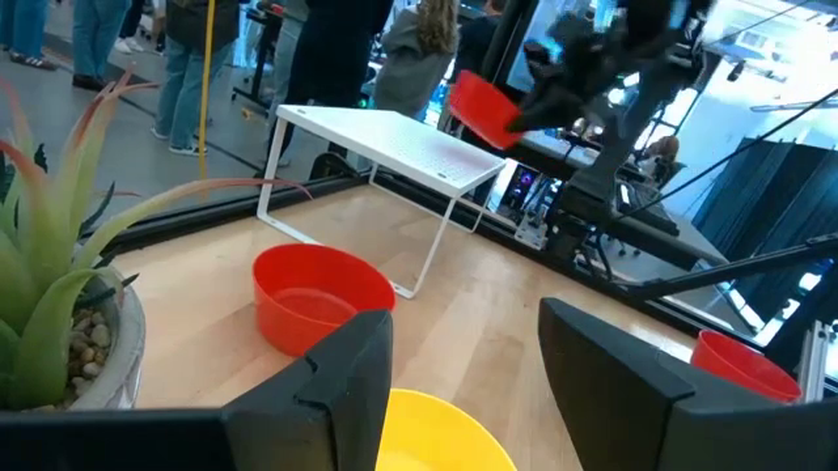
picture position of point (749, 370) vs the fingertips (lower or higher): lower
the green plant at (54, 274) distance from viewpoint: 17cm
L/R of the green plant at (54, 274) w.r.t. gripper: left
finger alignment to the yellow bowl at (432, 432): left: 0cm; down: 15cm
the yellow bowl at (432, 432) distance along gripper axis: 11cm
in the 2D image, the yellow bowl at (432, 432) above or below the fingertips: below
